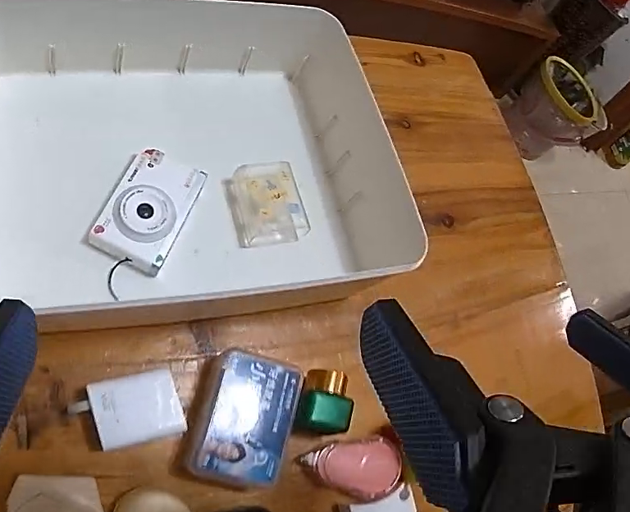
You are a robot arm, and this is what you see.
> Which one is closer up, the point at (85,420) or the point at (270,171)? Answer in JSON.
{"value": "point at (85,420)"}
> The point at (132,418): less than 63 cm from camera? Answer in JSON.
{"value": true}
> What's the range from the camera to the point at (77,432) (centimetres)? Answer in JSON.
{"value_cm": 28.5}
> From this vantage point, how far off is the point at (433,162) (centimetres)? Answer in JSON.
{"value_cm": 50.2}
